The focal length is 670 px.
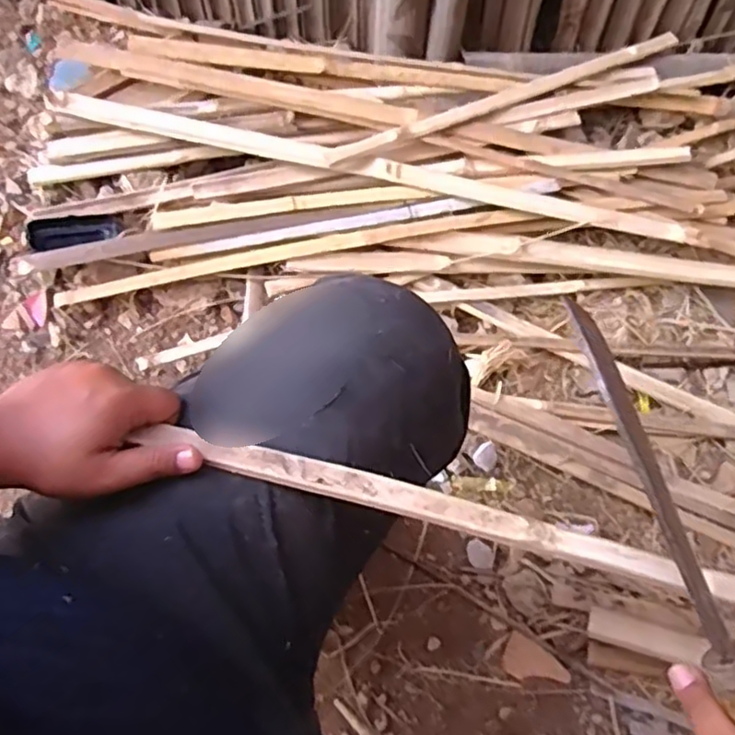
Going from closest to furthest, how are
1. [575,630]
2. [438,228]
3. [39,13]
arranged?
1. [575,630]
2. [438,228]
3. [39,13]

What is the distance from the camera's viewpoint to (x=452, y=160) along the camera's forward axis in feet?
3.009

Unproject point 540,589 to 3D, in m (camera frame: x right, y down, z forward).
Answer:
(0.203, 0.261, 0.786)

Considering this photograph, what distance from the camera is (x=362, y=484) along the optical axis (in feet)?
1.417

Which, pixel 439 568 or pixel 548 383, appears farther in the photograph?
pixel 548 383

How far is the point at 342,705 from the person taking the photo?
75.1cm

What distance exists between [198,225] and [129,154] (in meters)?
0.148

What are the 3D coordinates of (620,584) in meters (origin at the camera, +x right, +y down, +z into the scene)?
(0.300, 0.257, 0.794)

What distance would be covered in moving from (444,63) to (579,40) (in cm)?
21.8

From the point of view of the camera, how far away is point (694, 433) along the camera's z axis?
2.788ft

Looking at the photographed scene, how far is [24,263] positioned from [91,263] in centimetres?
8.0

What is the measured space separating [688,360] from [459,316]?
310mm

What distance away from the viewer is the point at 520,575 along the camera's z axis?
807 millimetres

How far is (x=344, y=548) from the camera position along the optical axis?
18.84 inches

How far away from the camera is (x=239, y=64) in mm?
947

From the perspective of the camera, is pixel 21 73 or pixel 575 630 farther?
pixel 21 73

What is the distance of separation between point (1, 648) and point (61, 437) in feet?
0.455

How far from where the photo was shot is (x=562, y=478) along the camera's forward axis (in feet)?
2.790

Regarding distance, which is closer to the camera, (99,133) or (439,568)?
(439,568)

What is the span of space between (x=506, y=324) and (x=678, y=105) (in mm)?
428

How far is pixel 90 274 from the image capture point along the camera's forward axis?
89.3 cm

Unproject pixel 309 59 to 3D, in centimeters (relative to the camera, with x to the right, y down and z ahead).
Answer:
(-8.4, -44.1, 95.8)

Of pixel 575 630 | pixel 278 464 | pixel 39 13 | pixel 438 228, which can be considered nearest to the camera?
pixel 278 464
